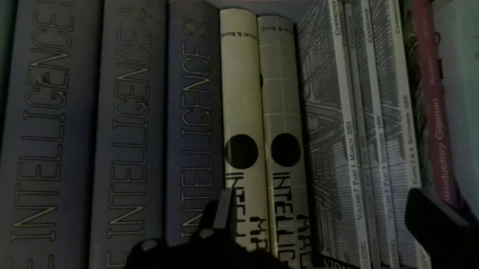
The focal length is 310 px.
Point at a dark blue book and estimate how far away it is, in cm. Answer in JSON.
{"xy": [194, 105], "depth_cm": 20.0}
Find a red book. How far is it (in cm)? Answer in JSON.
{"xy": [435, 107], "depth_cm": 19.0}
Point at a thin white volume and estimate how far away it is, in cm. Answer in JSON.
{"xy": [351, 144], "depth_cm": 19.3}
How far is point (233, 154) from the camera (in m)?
0.21
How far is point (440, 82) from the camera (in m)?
0.20
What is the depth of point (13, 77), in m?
0.17
